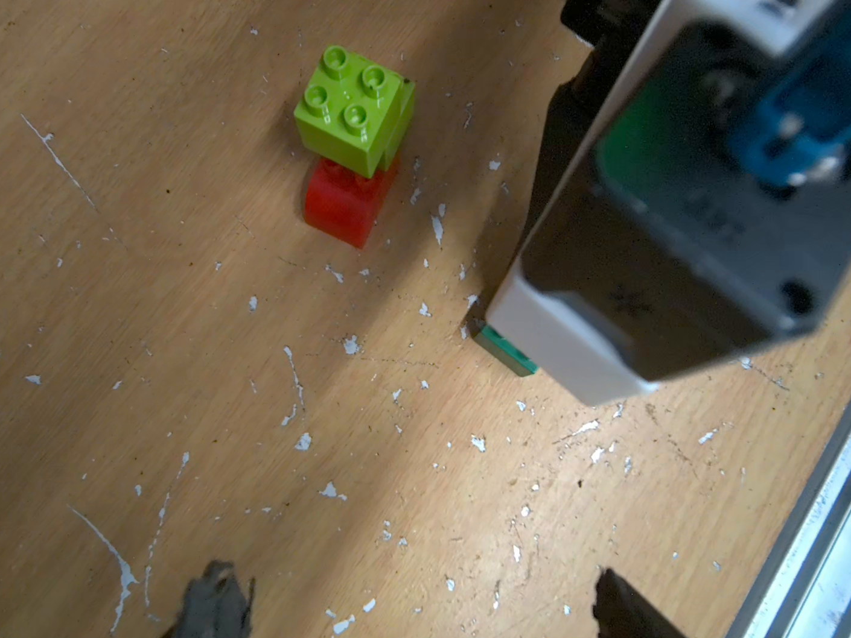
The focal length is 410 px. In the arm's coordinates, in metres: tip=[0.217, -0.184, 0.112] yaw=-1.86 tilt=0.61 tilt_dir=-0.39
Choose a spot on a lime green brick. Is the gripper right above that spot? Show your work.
Lime green brick: at (356, 107)
Spot straight below the gripper: (396, 507)
Gap right in the picture: about -0.018 m
Gap up in the picture: about 0.148 m
Picture right, in the arm's axes = (cos(yaw), sin(yaw)) = (cos(-1.86), sin(-1.86)) = (-0.285, -0.958)
Picture up, in the arm's axes = (-sin(yaw), cos(yaw)) = (0.958, -0.285)
Move = gap right * picture right + gap up * picture up = -0.018 * (-0.285, -0.958) + 0.148 * (0.958, -0.285) = (0.147, -0.025) m
Target = tip + move = (0.217, -0.184) + (0.147, -0.025) = (0.364, -0.209) m
Length of the move = sqrt(0.147^2 + (-0.025)^2) = 0.149 m
Lined up (within 0.02 m)? 0.149 >= 0.02, so no
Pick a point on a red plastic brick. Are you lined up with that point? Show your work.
Red plastic brick: at (344, 197)
Spot straight below the gripper: (396, 507)
Gap right in the picture: about -0.026 m
Gap up in the picture: about 0.137 m
Picture right, in the arm's axes = (cos(yaw), sin(yaw)) = (cos(-1.86), sin(-1.86)) = (-0.285, -0.958)
Picture up, in the arm's axes = (-sin(yaw), cos(yaw)) = (0.958, -0.285)
Move = gap right * picture right + gap up * picture up = -0.026 * (-0.285, -0.958) + 0.137 * (0.958, -0.285) = (0.139, -0.014) m
Target = tip + move = (0.217, -0.184) + (0.139, -0.014) = (0.356, -0.198) m
Length of the move = sqrt(0.139^2 + (-0.014)^2) = 0.140 m
Lined up (within 0.02 m)? 0.140 >= 0.02, so no
